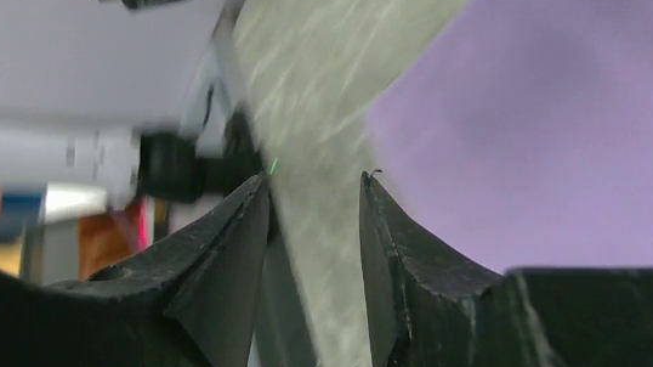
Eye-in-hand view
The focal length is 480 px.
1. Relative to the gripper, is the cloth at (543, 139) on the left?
No
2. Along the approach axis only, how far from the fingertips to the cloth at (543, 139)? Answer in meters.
About 0.090 meters
